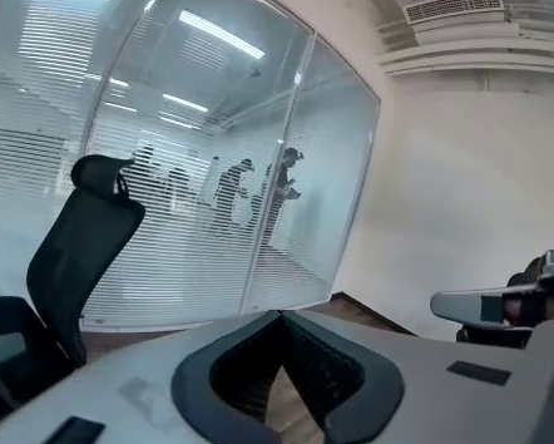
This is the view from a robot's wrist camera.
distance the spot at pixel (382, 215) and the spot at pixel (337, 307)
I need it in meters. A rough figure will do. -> 1.1m
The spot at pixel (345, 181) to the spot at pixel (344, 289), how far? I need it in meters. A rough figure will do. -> 1.3m
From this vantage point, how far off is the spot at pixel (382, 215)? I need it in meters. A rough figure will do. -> 1.9m
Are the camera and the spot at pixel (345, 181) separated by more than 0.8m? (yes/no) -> yes
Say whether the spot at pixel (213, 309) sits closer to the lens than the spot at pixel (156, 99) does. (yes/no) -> no
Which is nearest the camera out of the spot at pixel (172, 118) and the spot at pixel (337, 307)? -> the spot at pixel (172, 118)
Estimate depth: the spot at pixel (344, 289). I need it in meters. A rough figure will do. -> 2.1m
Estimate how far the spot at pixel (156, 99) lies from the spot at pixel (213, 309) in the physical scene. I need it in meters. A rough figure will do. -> 1.3m
